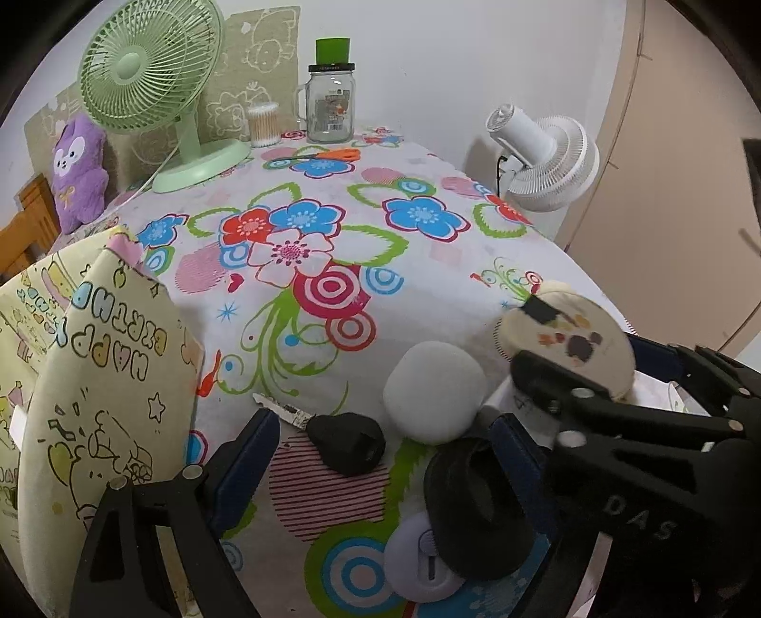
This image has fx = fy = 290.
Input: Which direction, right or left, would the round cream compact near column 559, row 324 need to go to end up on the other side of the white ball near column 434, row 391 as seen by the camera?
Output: left
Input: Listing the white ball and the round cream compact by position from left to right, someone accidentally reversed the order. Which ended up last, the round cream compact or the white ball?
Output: the white ball
